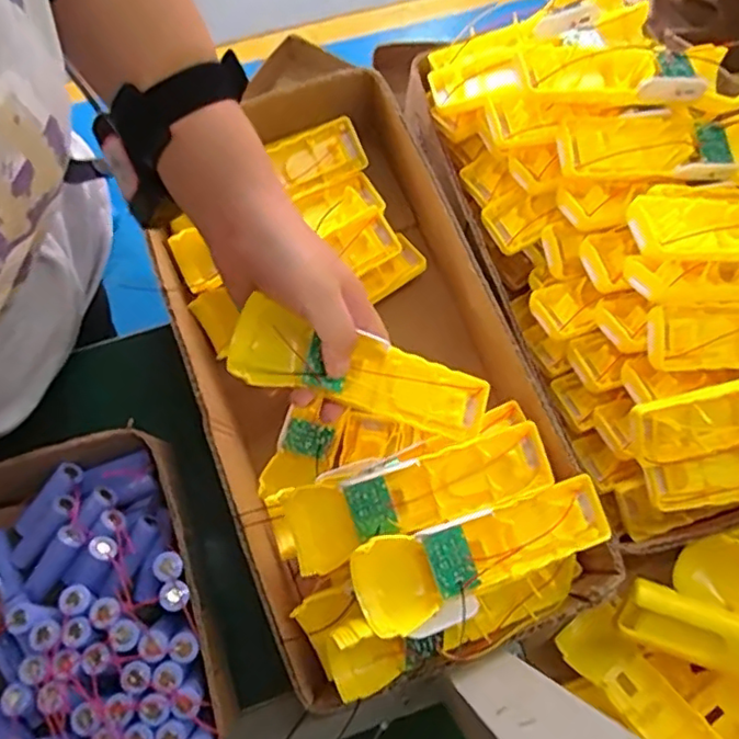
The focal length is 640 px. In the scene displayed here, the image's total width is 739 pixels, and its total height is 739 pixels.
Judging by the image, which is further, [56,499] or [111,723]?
[56,499]

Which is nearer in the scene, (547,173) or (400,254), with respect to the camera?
(547,173)

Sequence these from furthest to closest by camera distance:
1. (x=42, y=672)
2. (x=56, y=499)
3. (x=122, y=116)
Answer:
(x=56, y=499) > (x=42, y=672) > (x=122, y=116)

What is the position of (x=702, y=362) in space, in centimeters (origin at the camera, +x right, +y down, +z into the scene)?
(21.3, -0.5, 41.0)

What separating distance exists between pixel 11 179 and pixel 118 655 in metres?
0.292

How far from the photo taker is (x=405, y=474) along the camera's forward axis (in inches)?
15.13

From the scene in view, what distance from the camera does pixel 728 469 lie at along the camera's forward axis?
1.348ft

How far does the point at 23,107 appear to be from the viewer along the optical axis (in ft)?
0.735

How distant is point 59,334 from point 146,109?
181 mm

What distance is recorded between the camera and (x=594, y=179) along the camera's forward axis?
440 millimetres

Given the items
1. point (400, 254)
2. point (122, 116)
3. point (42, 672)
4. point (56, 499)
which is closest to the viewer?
point (122, 116)

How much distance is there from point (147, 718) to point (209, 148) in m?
0.332

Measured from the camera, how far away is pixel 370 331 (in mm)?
375

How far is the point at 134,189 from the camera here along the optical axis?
39.5 centimetres

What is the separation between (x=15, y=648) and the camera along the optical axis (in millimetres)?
439

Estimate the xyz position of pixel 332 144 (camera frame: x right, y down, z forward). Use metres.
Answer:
(-0.030, -0.182, 0.517)

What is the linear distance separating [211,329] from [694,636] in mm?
396

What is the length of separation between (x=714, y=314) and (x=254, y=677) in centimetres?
40.6

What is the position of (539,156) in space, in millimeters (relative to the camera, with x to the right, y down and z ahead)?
(123, -154, 462)

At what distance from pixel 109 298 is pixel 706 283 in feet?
1.752

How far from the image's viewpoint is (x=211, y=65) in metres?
0.347

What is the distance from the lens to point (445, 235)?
0.485 metres
